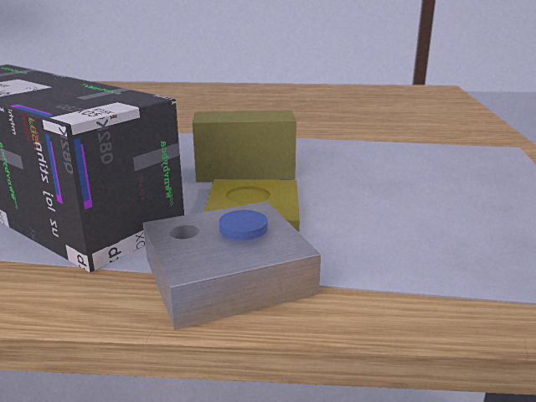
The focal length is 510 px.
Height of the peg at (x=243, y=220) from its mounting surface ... 0.6 centimeters
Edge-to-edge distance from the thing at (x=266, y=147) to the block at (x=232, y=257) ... 11.6 centimeters
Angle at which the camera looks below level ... 24 degrees
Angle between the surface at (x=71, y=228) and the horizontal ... 90 degrees
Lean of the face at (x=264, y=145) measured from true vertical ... 0 degrees
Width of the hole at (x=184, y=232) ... 2.0 centimeters
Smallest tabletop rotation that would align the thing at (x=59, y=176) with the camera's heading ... 52 degrees
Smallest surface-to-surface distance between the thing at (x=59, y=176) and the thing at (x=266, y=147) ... 7.4 centimeters
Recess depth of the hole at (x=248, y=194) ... 0.3 centimeters
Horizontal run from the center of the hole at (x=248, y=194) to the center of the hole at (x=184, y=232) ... 11.7 centimeters
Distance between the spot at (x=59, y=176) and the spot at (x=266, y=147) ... 21.5 centimeters
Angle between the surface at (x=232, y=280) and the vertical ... 0 degrees
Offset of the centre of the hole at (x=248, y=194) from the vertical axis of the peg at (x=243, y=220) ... 10.5 centimeters
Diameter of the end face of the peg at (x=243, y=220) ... 3.4 centimeters
